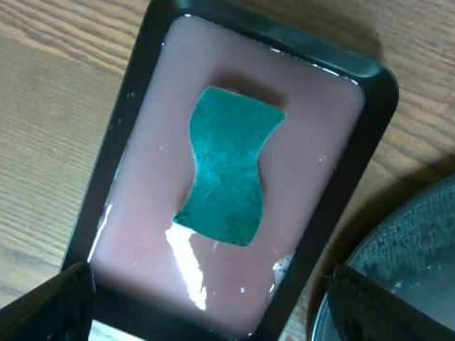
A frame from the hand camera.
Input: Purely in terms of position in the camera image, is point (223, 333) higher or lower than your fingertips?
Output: Point (223, 333) is lower in the camera image.
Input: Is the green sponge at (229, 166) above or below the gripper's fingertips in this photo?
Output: The green sponge at (229, 166) appears above the gripper's fingertips in the photo.
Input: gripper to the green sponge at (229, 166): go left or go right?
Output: Right, that's it.
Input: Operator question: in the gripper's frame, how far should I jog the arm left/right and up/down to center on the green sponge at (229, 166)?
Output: Go 1.4 cm to the right and 2.9 cm down.
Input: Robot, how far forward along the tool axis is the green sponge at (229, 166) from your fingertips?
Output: Approx. 14.5 cm.
